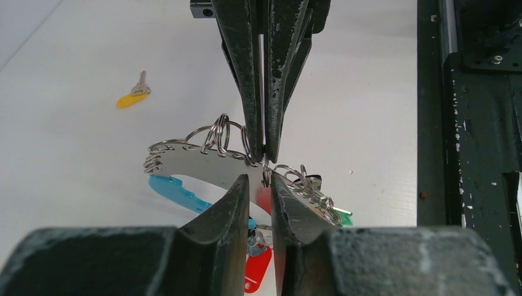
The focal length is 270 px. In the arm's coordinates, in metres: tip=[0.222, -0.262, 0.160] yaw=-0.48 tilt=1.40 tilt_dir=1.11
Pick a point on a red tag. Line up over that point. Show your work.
Red tag: at (255, 274)
Where the gripper would land: (282, 235)
Error right in the picture ≈ -0.028 m
Error up in the picture ≈ -0.036 m
Picture right, in the arm's axes = (cos(yaw), sin(yaw)) = (cos(-0.48), sin(-0.48)) = (0.887, -0.462)
Picture up, in the arm's axes = (-sin(yaw), cos(yaw)) = (0.462, 0.887)
Move = error right × picture right + error up × picture up = -0.028 × (0.887, -0.462) + (-0.036) × (0.462, 0.887) = (-0.041, -0.019) m
Goal = tip + move = (0.222, -0.262) + (-0.041, -0.019) = (0.181, -0.281) m
Length of the move = √((-0.041)² + (-0.019)²) = 0.045 m
Lined up before the move (within 0.02 m)? 0.045 ≥ 0.02, so no
